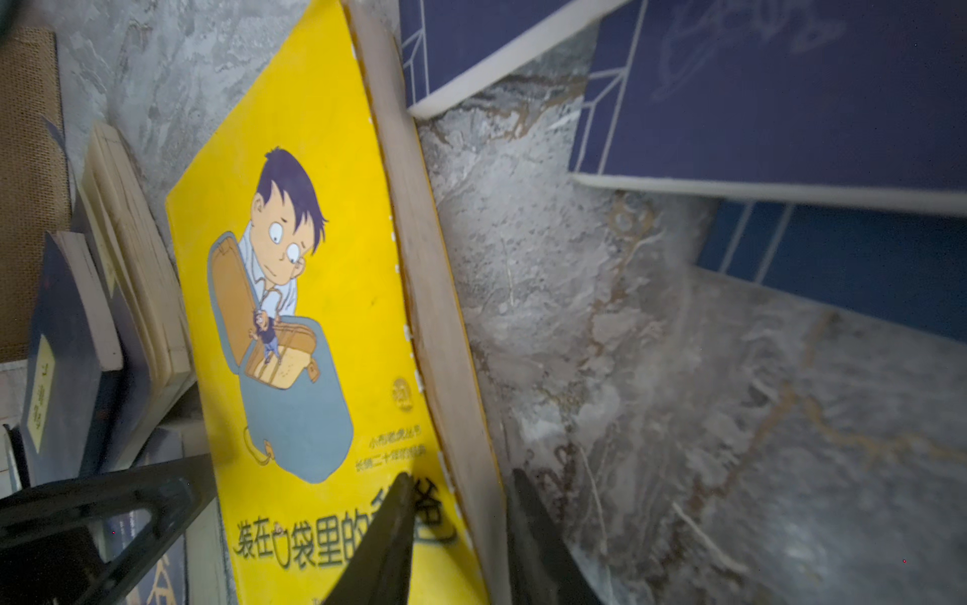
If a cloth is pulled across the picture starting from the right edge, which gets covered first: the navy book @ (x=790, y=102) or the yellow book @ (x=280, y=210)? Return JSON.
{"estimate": "the navy book"}
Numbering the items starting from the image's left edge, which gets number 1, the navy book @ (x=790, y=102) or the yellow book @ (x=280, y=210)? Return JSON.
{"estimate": "the yellow book"}
